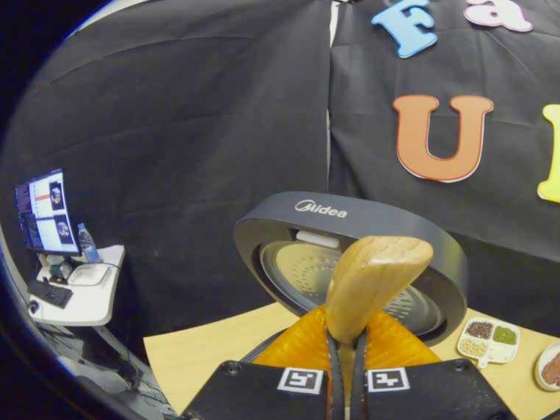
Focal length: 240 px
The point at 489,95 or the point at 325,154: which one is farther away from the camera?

the point at 325,154

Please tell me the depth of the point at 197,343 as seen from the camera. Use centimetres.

43.7 centimeters

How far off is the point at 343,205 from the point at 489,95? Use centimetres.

68.2 centimeters

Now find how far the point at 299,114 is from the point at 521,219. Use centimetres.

80.9 centimeters

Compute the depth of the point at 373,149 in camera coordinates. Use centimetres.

73.1 centimeters

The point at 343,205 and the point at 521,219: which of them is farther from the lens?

the point at 521,219

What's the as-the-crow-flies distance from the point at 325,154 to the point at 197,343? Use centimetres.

81.1 centimeters

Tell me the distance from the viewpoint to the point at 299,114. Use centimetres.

77.5 centimeters

